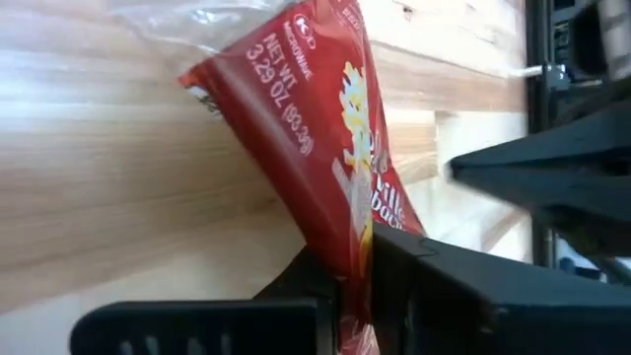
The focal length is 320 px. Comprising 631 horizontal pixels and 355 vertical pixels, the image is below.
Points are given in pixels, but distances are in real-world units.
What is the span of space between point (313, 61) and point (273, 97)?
1.5 cm

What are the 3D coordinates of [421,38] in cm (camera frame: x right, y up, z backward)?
(7.3, 10.1, -22.5)

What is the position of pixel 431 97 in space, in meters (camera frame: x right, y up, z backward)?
(0.085, 0.063, -0.239)

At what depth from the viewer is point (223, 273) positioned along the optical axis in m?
0.119

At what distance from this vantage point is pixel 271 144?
0.074 metres

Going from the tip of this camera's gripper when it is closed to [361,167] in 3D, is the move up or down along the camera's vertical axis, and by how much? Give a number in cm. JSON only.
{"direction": "up", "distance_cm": 2.3}

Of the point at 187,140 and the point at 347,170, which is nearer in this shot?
the point at 347,170

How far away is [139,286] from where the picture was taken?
96 millimetres

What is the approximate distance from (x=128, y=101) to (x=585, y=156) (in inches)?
6.73

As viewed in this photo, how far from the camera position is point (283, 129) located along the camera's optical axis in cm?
7.4

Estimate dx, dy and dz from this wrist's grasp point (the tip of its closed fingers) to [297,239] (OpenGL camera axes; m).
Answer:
(-0.020, -0.008, -0.040)

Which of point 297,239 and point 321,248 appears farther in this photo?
point 297,239

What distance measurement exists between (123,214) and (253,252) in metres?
0.052

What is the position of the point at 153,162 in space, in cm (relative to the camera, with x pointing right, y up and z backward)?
(-5.2, 0.6, -9.9)

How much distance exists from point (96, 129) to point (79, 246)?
0.032 metres

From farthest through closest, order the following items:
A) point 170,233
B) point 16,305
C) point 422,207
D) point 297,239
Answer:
point 422,207
point 297,239
point 170,233
point 16,305

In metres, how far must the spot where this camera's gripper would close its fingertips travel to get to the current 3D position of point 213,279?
0.052

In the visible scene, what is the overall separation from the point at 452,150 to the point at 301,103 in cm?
22.7

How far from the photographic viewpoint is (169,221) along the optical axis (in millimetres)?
103

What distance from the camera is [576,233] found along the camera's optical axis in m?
0.133

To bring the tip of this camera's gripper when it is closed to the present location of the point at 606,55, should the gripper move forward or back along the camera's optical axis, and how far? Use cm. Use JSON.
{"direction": "forward", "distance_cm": 3.9}

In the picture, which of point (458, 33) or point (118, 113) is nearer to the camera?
point (118, 113)

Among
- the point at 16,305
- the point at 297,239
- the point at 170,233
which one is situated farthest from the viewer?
the point at 297,239

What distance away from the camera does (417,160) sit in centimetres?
22.0

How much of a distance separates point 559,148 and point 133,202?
0.163 m

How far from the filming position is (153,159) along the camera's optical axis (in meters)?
0.099

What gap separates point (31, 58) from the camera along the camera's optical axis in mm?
76
